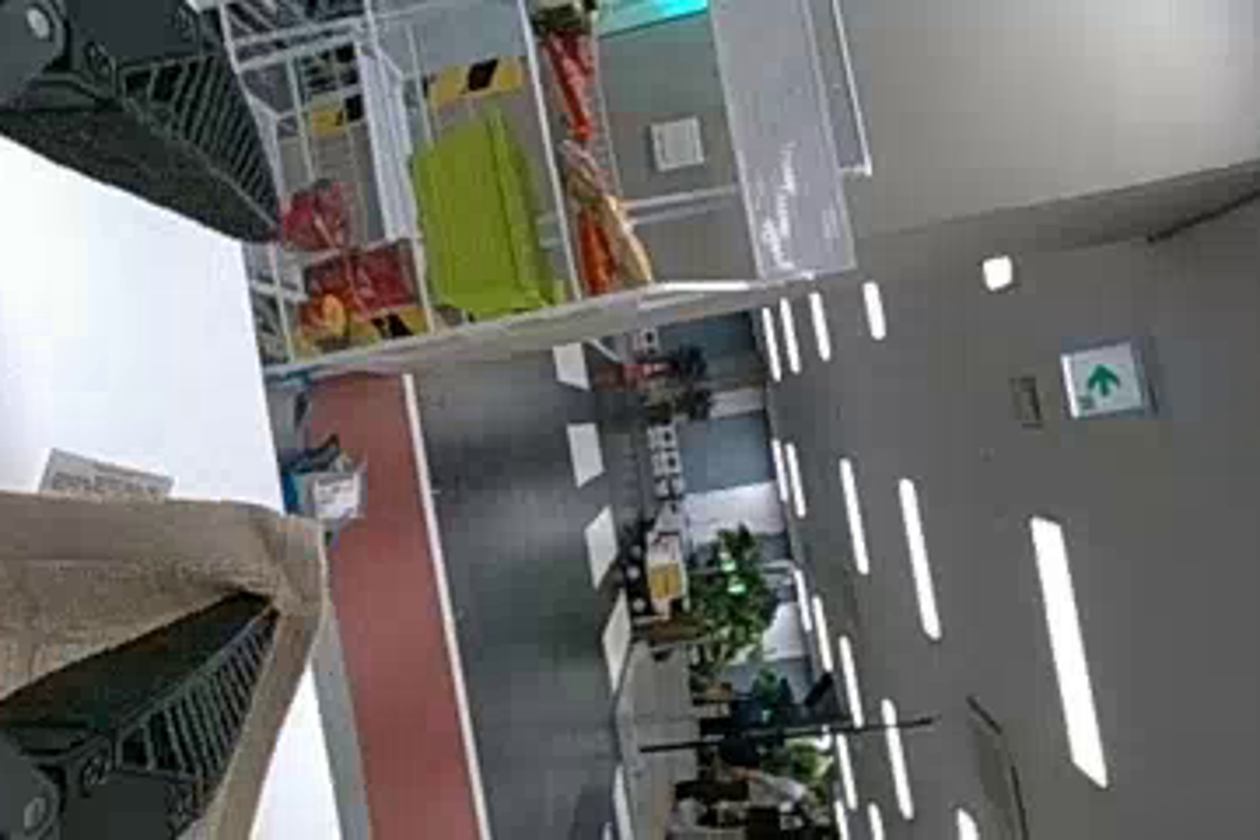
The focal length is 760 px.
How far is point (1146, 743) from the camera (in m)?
3.123
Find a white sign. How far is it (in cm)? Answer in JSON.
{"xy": [1104, 372], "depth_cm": 265.7}
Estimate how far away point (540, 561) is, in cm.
473.2
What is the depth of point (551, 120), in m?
1.381
